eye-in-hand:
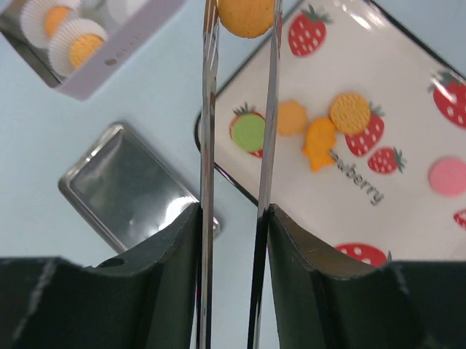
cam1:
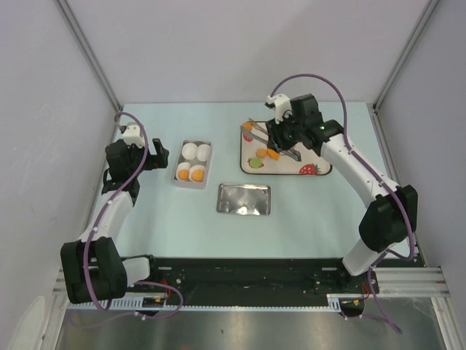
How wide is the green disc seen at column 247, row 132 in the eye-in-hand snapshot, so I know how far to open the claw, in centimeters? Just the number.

4.1

